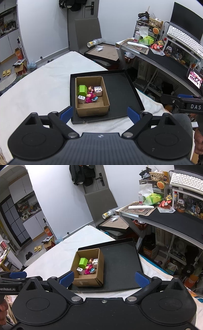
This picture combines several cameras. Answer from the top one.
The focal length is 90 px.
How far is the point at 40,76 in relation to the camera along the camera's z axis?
64.9 cm

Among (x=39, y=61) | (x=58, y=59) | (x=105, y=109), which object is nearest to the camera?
(x=105, y=109)

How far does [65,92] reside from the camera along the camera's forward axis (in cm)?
56.8

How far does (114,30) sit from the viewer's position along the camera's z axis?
40.33 inches

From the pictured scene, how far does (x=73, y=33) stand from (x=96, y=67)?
1.212 m

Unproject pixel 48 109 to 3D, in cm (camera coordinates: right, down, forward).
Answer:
(-29.7, 14.2, 46.6)

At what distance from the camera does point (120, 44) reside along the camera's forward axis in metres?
0.602

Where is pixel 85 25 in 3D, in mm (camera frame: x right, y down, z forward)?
(-186, -691, 946)

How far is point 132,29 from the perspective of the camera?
0.878m

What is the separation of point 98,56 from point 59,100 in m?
0.613

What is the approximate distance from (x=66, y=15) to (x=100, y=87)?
1680 mm

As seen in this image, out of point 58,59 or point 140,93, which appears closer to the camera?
point 140,93

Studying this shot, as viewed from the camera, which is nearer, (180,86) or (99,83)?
(99,83)

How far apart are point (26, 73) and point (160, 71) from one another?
193.3 centimetres

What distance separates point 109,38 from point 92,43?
276mm

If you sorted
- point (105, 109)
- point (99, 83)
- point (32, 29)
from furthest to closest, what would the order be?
point (32, 29), point (99, 83), point (105, 109)

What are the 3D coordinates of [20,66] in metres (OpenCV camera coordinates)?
(-1.360, -0.318, 1.143)

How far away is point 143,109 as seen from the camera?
0.506 meters

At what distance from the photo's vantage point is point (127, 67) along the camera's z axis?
103.0cm

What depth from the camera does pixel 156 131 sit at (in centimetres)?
5.7

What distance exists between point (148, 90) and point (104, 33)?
94.5 cm

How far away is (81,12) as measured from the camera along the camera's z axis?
3.786 feet

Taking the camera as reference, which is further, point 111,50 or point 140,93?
point 111,50
